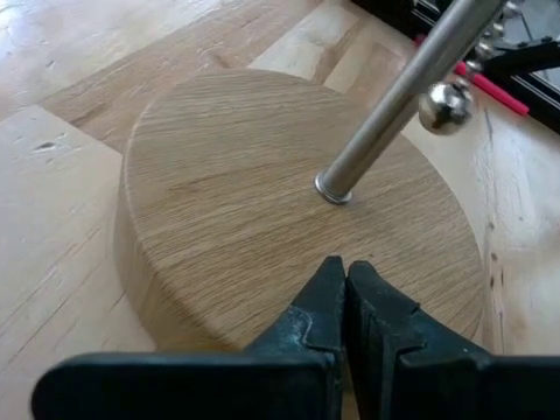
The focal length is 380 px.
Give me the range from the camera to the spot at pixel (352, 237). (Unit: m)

around 0.116 m

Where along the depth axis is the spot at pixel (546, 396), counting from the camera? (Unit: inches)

around 1.3 in

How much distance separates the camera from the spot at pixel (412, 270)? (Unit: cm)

around 11.5 cm

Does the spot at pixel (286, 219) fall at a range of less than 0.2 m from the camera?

yes

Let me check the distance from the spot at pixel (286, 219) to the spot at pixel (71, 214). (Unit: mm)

around 56 mm

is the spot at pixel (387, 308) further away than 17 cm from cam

no

